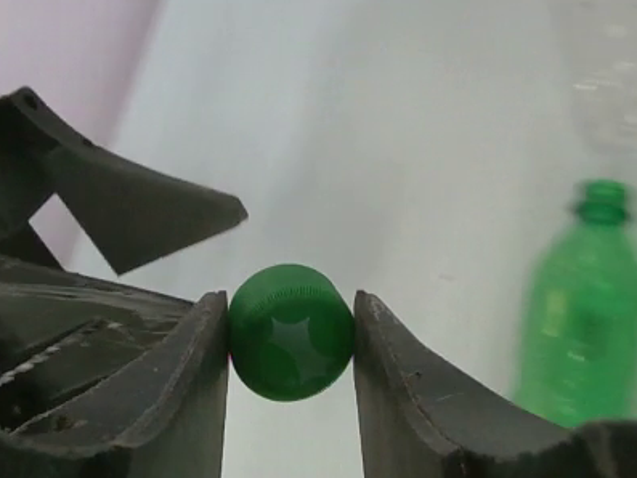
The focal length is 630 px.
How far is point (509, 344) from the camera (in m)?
0.389
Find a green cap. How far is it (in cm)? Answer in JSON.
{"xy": [292, 323], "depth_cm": 13.7}
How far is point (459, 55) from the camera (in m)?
0.489
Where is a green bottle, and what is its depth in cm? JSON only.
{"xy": [588, 297], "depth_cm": 32.8}
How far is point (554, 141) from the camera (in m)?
0.410
